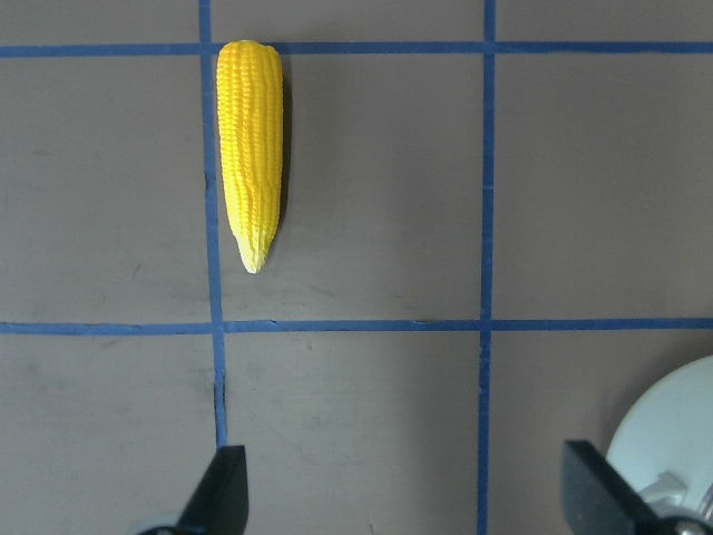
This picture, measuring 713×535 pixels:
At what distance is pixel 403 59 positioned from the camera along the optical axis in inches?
17.19

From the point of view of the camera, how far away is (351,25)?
434mm

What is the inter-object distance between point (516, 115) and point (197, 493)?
1.339 ft

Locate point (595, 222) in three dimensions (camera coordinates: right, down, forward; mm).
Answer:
(205, -39, 452)

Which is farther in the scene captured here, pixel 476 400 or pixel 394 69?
pixel 476 400

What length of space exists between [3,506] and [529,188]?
569mm

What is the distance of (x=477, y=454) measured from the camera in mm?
477

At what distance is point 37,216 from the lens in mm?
452

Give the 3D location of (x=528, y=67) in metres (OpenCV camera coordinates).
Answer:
(0.142, -0.169, 0.437)

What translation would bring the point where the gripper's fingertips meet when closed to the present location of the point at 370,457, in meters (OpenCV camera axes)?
(-0.004, 0.118, 0.317)

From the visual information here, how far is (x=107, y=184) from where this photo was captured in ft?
1.473

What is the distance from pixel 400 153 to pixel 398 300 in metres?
0.129

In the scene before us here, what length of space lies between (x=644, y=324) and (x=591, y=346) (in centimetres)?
5.1

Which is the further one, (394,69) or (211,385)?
(211,385)

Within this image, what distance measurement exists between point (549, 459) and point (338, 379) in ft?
0.690

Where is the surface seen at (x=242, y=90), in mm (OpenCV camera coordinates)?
(-91, -135, 395)

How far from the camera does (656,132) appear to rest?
443mm

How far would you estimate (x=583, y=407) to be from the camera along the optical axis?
0.471 m

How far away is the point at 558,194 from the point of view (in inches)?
17.70

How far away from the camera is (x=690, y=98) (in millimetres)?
440

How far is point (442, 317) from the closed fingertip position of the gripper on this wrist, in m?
0.308

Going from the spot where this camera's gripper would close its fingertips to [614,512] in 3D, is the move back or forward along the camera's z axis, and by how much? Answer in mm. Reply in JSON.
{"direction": "back", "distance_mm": 46}

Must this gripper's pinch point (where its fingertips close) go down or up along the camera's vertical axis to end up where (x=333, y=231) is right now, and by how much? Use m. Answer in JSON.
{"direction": "up", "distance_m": 0.090}

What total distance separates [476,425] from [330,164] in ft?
0.888

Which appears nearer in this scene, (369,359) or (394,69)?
(394,69)
